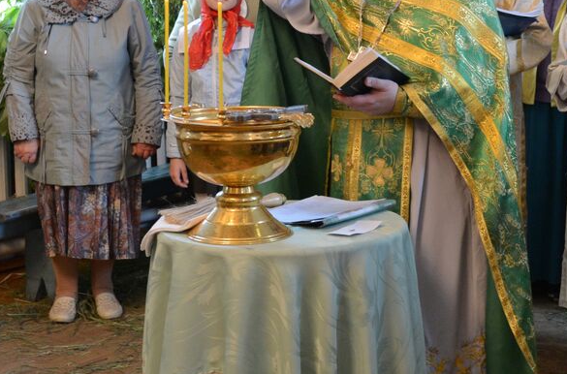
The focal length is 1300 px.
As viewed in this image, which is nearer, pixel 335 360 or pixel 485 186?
pixel 335 360

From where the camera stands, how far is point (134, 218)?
6.16 m

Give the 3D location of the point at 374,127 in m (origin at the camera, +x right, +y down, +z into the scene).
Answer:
(0.27, -0.18, 3.91)

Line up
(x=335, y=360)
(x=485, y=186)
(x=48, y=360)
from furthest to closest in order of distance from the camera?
(x=48, y=360), (x=485, y=186), (x=335, y=360)

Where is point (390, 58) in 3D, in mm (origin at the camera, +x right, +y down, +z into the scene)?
(311, -375, 3782)

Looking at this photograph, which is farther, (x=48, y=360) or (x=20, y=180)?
(x=20, y=180)

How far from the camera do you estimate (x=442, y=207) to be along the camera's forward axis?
12.8ft

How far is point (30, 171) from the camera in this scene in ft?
20.0

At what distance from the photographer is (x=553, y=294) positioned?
6.38 meters

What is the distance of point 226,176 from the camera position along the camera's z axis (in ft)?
10.5

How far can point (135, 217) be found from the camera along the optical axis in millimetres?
6163

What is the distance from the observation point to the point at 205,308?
3.17m

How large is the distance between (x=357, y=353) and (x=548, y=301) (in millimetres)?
3315

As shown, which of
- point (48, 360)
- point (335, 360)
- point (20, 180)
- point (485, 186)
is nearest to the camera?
point (335, 360)

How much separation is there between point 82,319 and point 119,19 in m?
1.40

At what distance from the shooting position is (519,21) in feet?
14.3

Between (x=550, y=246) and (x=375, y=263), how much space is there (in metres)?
2.87

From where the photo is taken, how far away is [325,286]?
10.2ft

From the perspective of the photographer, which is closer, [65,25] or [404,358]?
[404,358]

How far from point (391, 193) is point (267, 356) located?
3.00 feet

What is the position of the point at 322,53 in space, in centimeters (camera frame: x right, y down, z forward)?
(12, -42, 407)

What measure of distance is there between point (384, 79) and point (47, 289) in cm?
318

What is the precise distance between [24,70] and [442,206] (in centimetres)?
275
